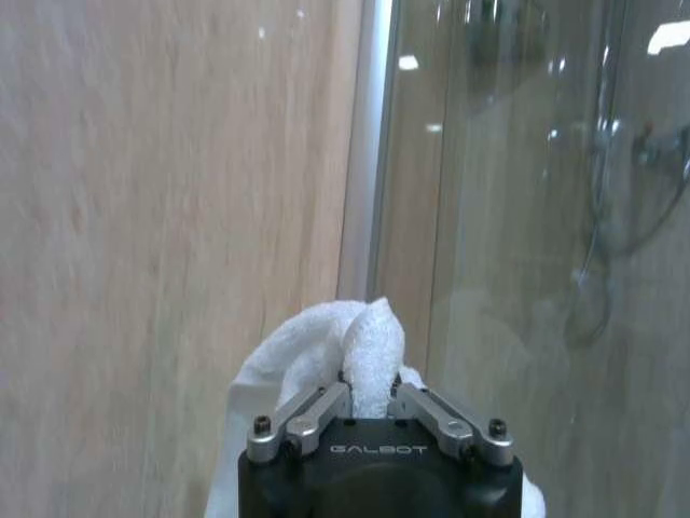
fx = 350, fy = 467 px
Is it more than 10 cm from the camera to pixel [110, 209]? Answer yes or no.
Yes
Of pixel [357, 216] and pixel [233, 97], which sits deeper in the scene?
pixel [357, 216]
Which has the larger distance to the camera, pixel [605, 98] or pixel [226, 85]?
pixel [605, 98]
